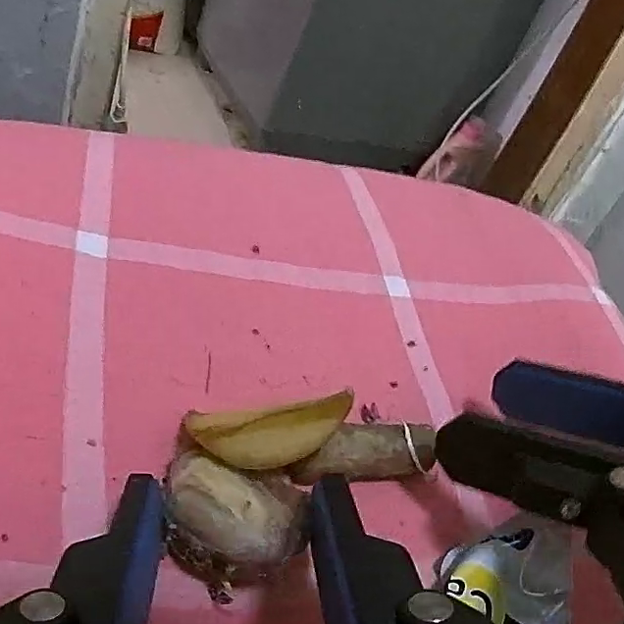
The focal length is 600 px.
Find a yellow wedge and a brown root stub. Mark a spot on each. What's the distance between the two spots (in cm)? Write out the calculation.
Yellow wedge: pixel (267, 434), depth ≈ 13.1 cm
Brown root stub: pixel (365, 448), depth ≈ 14.6 cm
Difference across the image ≈ 2.6 cm
Depth difference = 14.6 - 13.1 = 1.5 cm
Total distance = sqrt(difference across the image^2 + depth difference^2) = sqrt(2.6^2 + 1.5^2) = 3.0 cm
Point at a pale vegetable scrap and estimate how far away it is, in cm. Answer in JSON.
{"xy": [237, 522], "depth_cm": 11.7}
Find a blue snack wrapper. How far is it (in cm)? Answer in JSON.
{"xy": [497, 571], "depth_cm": 12.8}
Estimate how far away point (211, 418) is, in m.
0.132
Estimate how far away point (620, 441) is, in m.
0.141
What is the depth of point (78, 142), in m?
0.207
